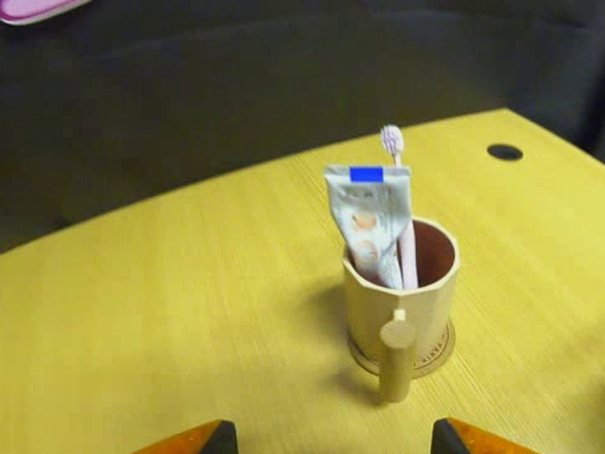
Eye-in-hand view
[request] Scanning sideways across the image, starting from which edge, left or right, would the beige cup turn up sooner?
[reply] Right
[request] Which side, right or left, should the arm veer to deliberately nudge the beige cup?
[reply] Right
